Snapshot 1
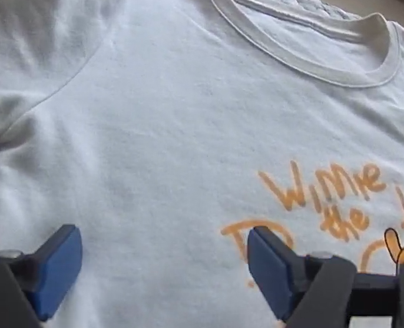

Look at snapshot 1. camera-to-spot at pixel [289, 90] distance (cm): 24.2
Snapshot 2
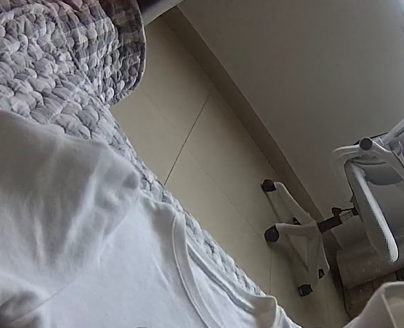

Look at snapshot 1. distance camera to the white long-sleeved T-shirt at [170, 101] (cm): 21.0
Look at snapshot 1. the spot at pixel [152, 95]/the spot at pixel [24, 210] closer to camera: spot at pixel [24, 210]
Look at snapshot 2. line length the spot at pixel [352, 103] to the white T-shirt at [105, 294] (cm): 202.3
